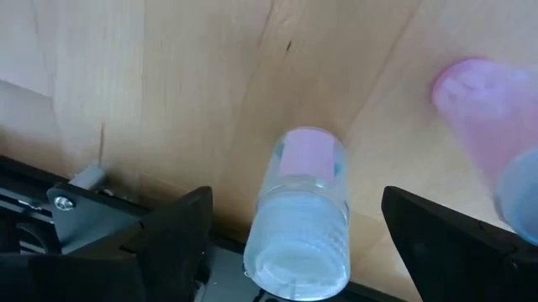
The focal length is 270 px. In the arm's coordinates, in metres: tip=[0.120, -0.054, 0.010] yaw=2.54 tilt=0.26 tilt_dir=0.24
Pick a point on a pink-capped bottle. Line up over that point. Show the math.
Pink-capped bottle: pixel (299, 213)
Spot straight below the gripper: (296, 201)
Gap right in the picture ≈ 0.003 m
Gap up in the picture ≈ 0.017 m (measured parallel to the ground, though from here the point appears below the landing spot)
Picture right, in the arm's axes = (cos(yaw), sin(yaw)) = (cos(2.54), sin(2.54)) = (-0.824, 0.566)
Picture up, in the arm's axes = (-sin(yaw), cos(yaw)) = (-0.566, -0.824)
Move = gap right × picture right + gap up × picture up = 0.003 × (-0.824, 0.566) + 0.017 × (-0.566, -0.824) = (-0.012, -0.012) m
New position = tip + move = (0.120, -0.054) + (-0.012, -0.012) = (0.108, -0.066) m
Distance to move = √((-0.012)² + (-0.012)²) = 0.017 m
Already lined up (within 0.02 m)? 0.017 < 0.02, so yes
